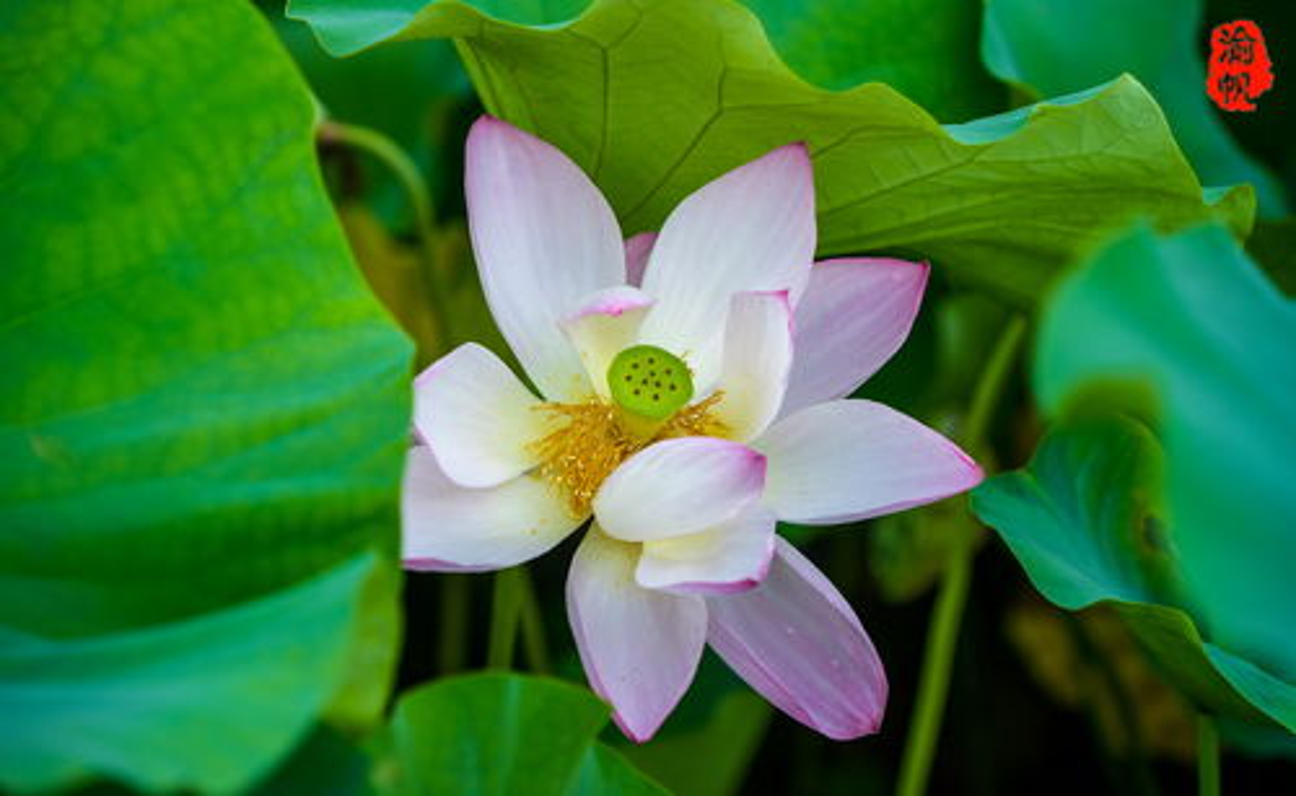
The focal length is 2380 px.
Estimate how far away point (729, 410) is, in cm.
71.1
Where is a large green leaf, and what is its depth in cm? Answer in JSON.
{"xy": [1113, 550], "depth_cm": 80.5}
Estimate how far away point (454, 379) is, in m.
0.70
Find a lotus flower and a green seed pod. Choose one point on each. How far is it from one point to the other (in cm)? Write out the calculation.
Lotus flower: pixel (672, 429), depth ≈ 72.6 cm
Green seed pod: pixel (649, 382), depth ≈ 71.4 cm
Difference in the image plane ≈ 1.6 cm
Depth difference = 72.6 - 71.4 = 1.2 cm
Distance = √(difference in the image plane² + depth difference²) = √(1.6² + 1.2²) = 2.0 cm
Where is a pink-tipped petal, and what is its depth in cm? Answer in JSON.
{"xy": [537, 247], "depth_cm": 72.1}
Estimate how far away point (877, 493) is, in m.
0.69
